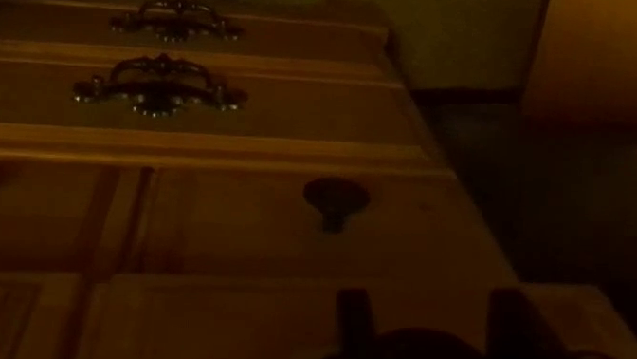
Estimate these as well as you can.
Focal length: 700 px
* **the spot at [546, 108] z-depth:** 42 centimeters
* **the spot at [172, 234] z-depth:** 32 centimeters
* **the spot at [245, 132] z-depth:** 42 centimeters
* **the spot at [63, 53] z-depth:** 50 centimeters
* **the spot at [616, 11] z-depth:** 38 centimeters
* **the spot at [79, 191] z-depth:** 34 centimeters
